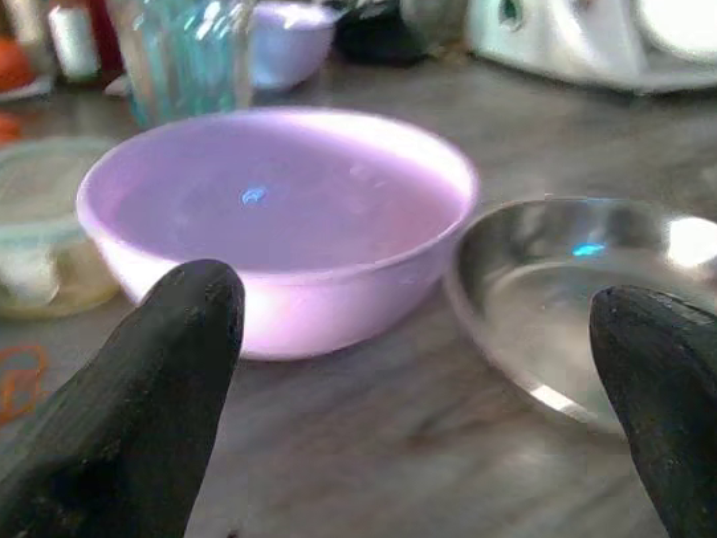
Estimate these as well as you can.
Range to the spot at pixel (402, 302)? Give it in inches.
roughly 6.3 inches
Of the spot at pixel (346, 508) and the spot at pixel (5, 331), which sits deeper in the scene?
the spot at pixel (5, 331)
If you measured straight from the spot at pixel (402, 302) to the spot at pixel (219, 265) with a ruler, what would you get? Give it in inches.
roughly 3.0 inches
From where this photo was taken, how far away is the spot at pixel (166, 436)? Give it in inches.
roughly 2.7 inches
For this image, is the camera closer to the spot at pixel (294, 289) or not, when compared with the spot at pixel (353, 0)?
yes
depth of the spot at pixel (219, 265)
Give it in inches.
roughly 3.7 inches
